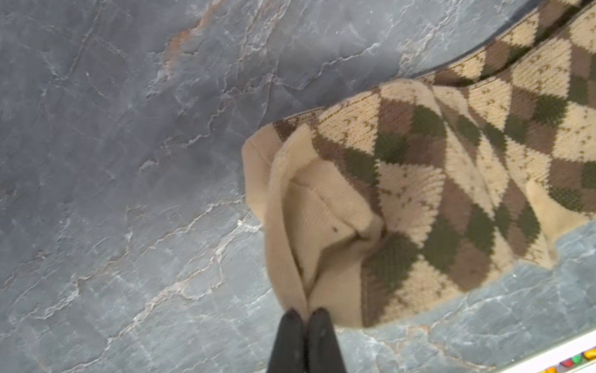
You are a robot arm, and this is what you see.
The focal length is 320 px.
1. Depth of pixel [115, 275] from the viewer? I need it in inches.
Close to 8.1 in.
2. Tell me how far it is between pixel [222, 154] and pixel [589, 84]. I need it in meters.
roughly 0.191 m
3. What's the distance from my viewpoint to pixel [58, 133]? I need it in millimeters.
Estimated at 184 mm.
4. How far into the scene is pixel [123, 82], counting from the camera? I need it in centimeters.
I'd say 17.5 cm.
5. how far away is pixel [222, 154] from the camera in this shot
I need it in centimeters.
Somewhere near 18.3 cm.
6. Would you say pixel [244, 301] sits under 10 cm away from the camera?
Nope.
